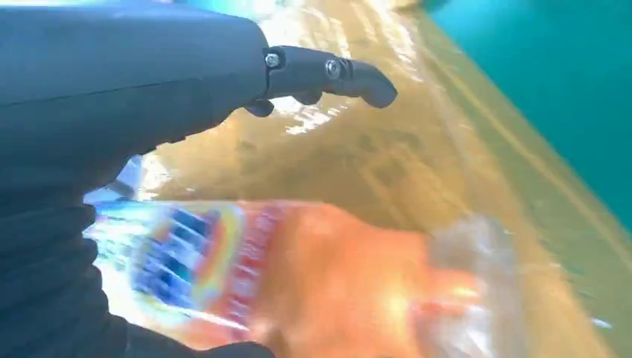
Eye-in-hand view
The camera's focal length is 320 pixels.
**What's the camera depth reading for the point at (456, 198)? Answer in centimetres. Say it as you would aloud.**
Eighteen centimetres.

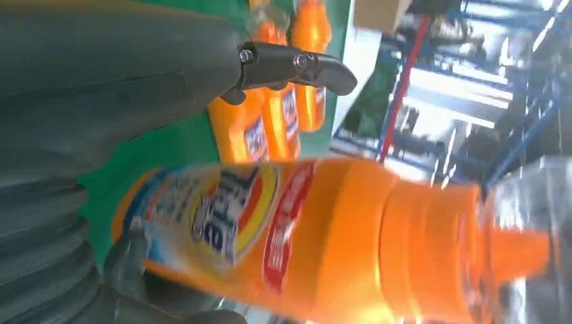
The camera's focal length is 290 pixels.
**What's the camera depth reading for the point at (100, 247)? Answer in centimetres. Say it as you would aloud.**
Thirty-one centimetres.

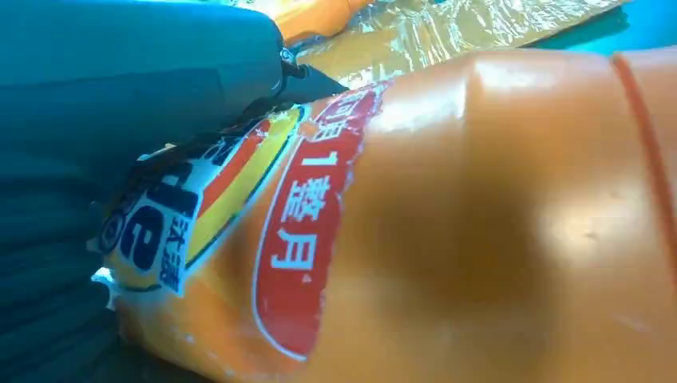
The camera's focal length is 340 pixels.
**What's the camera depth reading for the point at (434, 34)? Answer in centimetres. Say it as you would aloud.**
Thirty-two centimetres.

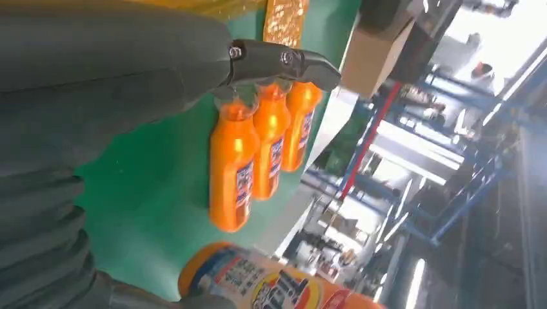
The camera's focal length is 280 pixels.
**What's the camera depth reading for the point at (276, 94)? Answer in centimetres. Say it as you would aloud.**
Forty-six centimetres.

